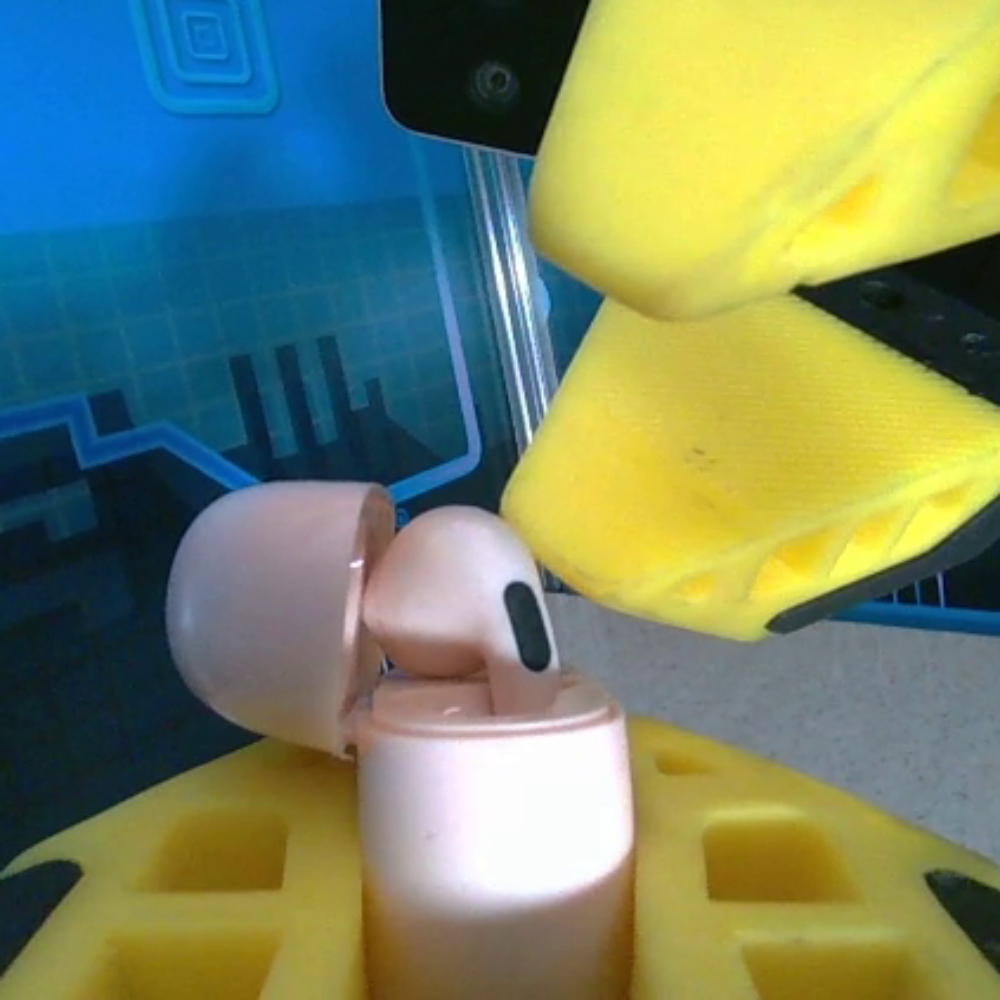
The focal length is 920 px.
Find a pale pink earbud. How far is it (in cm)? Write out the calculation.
Position in the image: (452, 604)
Opposite edges: (376, 560), (555, 641)
Size in pixels = √((555 − 376)² + (641 − 560)²) = 196 px
Real size ≈ 1.5 cm
Distance = focal length × real size / size in pixels = 920 × 1.5 / 196 = 7.0 cm
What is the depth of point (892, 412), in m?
0.103
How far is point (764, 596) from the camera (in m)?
0.097
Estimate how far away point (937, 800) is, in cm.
48.8
